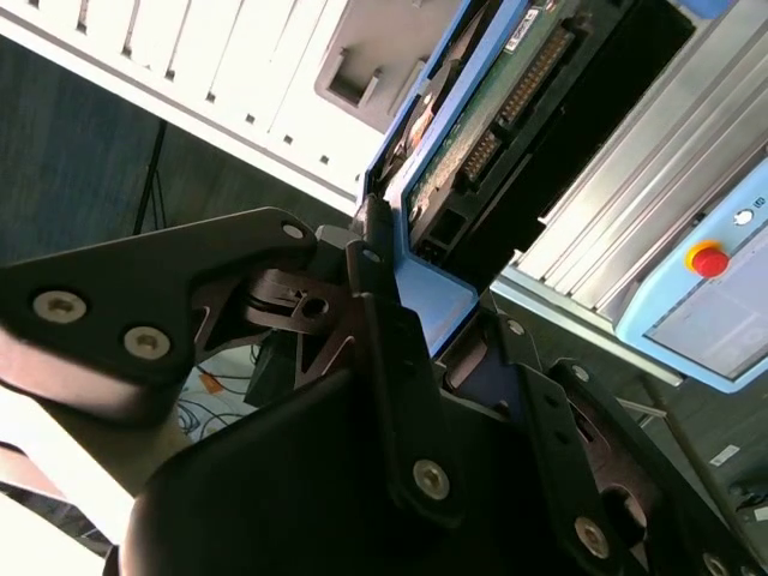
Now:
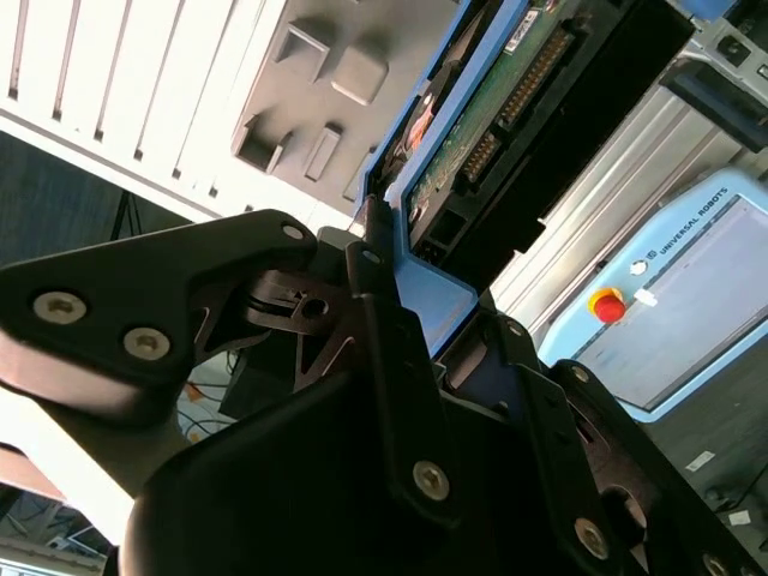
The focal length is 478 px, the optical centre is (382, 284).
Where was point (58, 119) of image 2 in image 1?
[127, 55]
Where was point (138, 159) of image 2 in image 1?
[211, 101]
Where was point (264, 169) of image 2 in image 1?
[356, 104]
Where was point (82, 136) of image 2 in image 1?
[152, 74]
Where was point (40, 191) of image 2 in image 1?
[59, 176]
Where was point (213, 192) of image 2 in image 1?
[287, 139]
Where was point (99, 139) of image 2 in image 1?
[170, 79]
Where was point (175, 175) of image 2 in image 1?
[249, 120]
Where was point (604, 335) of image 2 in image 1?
[696, 294]
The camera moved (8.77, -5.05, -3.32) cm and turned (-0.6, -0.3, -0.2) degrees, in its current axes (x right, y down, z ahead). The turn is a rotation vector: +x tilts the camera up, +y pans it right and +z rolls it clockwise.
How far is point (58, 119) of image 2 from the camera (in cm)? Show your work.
Same point in image 1: (127, 55)
Lens distortion: small
Corrected for the turn = (127, 55) rotated by (0.6, 0.3, 0.2) degrees = (130, 49)
Parallax in x = 130 - 58 = 72 px
Pixels from centre = 130 - 382 = -252 px
Depth = (focal length * move right - pixels from centre * move ahead) / parallax = (478 * 8.77 - (-252) * (-3.32)) / 72 = (4192.06 - 836.64) / 72 = 3355.42 / 72 = 46.6 cm
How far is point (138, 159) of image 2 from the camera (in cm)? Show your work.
Same point in image 1: (211, 101)
Lens distortion: small
Corrected for the turn = (211, 101) rotated by (0.6, 0.3, 0.2) degrees = (214, 95)
Parallax in x = 214 - 138 = 76 px
Pixels from centre = 214 - 382 = -168 px
Depth = (focal length * move right - pixels from centre * move ahead) / parallax = (478 * 8.77 - (-168) * (-3.32)) / 76 = (4192.06 - 557.76) / 76 = 3634.3 / 76 = 47.8 cm
